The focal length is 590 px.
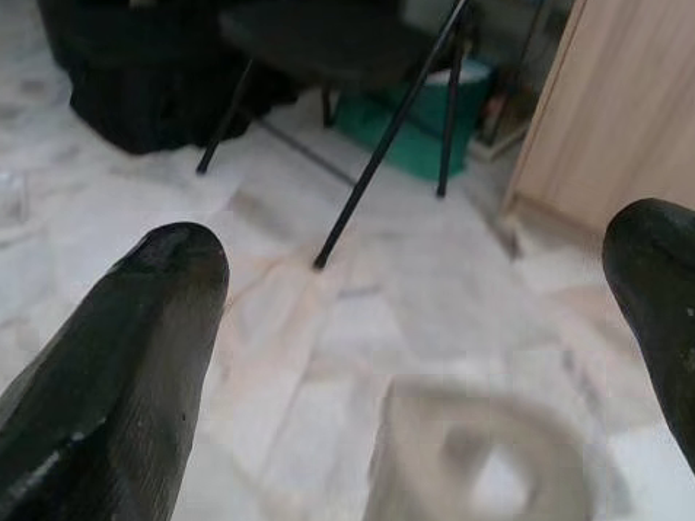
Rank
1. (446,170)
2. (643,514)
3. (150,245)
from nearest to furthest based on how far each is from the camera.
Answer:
(150,245) → (643,514) → (446,170)

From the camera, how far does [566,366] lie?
43.27 inches

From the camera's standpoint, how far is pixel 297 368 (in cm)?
100.7

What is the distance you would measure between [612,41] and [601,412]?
0.68 m

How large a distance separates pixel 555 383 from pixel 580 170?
1.524 ft

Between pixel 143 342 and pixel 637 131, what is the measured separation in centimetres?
125.3

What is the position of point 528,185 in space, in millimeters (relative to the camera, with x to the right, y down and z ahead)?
(411, -172, 1343)

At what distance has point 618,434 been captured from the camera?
3.313 ft

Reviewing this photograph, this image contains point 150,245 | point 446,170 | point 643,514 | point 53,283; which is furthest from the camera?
point 446,170

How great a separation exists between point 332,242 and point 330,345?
21.9cm

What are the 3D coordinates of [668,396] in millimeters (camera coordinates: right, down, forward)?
(47, 20, 88)

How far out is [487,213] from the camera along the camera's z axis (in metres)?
1.41

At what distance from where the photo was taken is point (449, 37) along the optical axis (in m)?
1.05

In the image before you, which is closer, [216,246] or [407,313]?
[216,246]

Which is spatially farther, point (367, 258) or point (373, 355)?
point (367, 258)

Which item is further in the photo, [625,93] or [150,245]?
[625,93]

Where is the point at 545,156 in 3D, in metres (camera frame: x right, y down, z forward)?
(0.431, -0.229, 1.284)

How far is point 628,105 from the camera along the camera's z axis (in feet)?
3.72

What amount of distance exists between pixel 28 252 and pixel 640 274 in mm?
1221

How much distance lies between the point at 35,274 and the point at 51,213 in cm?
18.5

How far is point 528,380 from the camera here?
106.3 centimetres

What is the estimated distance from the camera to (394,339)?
1.08 m

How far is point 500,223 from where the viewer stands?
1.39 metres
